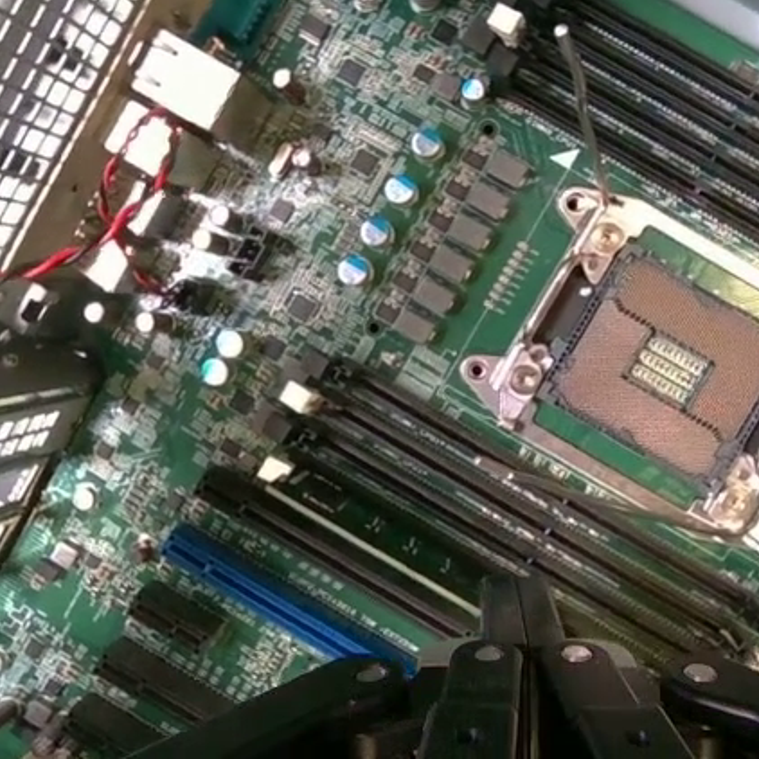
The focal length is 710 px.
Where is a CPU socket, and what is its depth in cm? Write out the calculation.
Pixel: (662, 367)
Edges: (602, 490), (740, 254)
Size in the image = sqrt((740 - 602)^2 + (490 - 254)^2) = 273 px
Actual size ≈ 7.9 cm
Depth = focal length * actual size / size in the image = 710 * 7.9 / 273 = 20.5 cm
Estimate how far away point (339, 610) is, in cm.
21.2
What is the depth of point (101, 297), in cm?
20.9
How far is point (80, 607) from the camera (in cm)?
21.5
